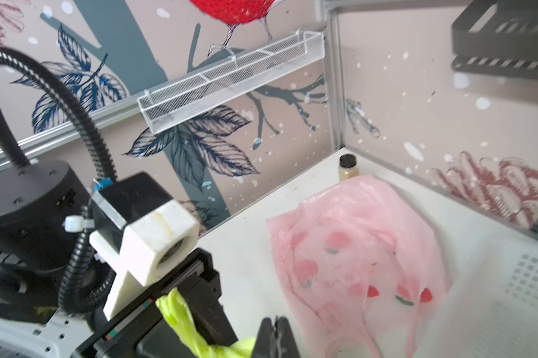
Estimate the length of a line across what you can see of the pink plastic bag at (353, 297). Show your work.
Real size: about 28.9 cm
Endpoints: (299, 322), (441, 257)
Size in pixels = sqrt((441 - 299)^2 + (322 - 257)^2) = 156 px
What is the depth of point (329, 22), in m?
0.70
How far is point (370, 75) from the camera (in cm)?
70.0
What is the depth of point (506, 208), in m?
0.55
